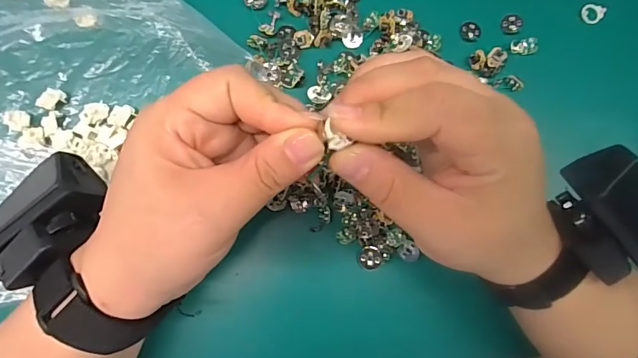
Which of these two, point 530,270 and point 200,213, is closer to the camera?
point 200,213

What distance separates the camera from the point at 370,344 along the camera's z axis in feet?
1.312

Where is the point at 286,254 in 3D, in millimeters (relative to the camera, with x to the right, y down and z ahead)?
(-31, 71, 403)

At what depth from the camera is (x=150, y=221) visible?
0.162m

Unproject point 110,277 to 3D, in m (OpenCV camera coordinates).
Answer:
(-0.085, 0.040, 0.175)

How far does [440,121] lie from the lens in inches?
6.08

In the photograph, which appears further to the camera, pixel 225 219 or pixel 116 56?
pixel 116 56

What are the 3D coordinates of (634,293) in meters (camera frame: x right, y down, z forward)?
(0.163, 0.059, 0.222)

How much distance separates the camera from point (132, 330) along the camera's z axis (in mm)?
194

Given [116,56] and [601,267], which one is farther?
[116,56]

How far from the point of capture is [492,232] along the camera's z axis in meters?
0.186

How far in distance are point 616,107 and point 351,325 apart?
285 millimetres

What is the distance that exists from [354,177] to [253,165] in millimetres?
41

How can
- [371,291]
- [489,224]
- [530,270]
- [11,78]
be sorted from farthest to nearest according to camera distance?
[371,291]
[11,78]
[530,270]
[489,224]

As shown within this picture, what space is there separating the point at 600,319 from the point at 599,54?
0.200 metres

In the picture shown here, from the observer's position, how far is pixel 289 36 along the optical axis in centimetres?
29.2

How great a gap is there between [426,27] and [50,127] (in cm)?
25.7

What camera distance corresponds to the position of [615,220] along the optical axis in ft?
0.609

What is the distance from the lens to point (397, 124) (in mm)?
157

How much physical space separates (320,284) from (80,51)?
10.85 inches

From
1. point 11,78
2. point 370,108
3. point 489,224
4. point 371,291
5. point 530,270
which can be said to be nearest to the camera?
point 370,108

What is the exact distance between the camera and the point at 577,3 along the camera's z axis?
1.054 ft

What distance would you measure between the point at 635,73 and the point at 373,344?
30.9 cm
